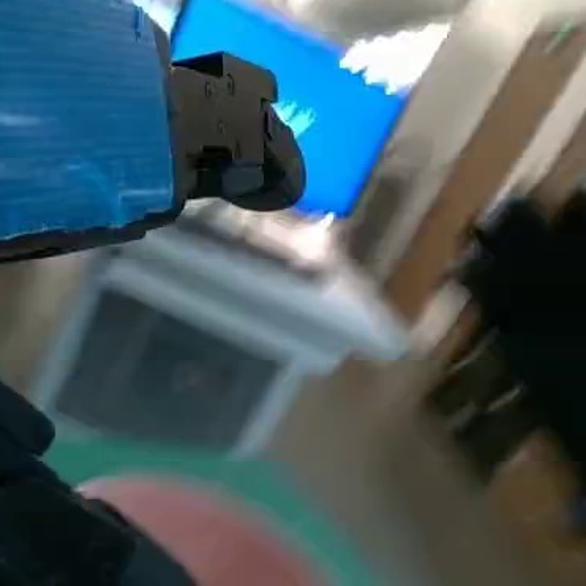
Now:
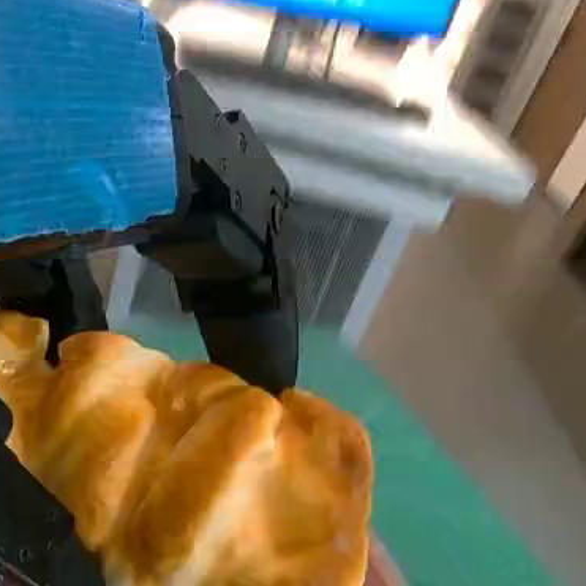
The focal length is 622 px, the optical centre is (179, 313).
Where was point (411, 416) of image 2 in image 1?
[321, 526]
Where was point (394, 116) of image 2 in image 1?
[300, 275]
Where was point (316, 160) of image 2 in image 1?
[239, 305]
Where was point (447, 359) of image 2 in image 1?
[326, 482]
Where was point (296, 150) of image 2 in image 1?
[216, 297]
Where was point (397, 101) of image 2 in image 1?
[303, 263]
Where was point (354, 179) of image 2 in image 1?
[268, 324]
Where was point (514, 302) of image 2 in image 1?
[382, 434]
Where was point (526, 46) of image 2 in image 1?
[400, 213]
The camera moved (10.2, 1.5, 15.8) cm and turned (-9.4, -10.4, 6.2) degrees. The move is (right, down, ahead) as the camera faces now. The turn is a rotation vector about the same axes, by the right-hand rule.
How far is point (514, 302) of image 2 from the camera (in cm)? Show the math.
Same point in image 1: (382, 434)
Lens distortion: small
With the camera's turn undone = (382, 434) rotated by (9.4, 10.4, -6.2) degrees = (519, 306)
Parallax in x = 519 - 514 = 5 px, too small to triangulate
Depth by eye: about 252.9 cm
